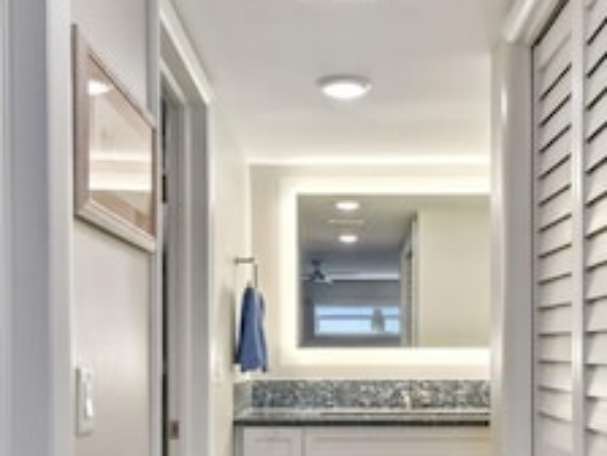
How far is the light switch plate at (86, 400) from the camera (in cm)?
154.8
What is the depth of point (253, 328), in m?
3.750
